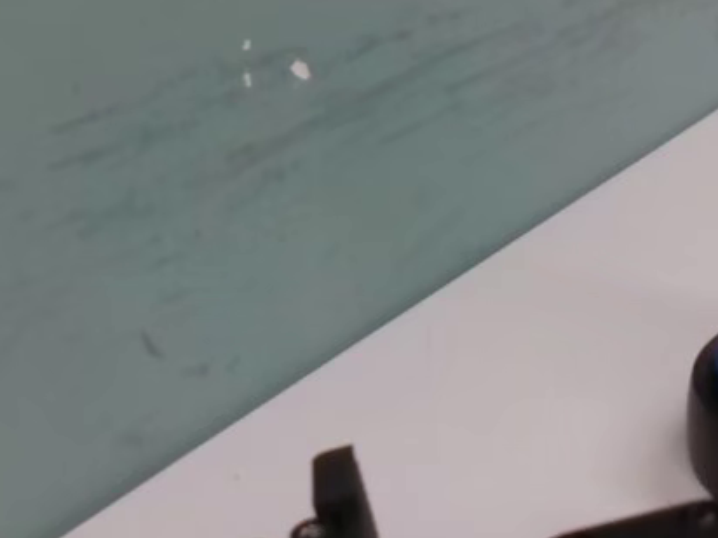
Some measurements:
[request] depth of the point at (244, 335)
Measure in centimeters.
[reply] 43.4 centimeters
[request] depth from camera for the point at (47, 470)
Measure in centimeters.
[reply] 38.7 centimeters
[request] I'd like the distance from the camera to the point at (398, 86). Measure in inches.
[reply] 18.5 inches
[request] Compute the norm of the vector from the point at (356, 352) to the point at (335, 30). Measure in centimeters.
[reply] 14.0 centimeters
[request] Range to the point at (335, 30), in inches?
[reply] 17.4 inches
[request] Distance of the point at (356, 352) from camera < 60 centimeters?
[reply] yes
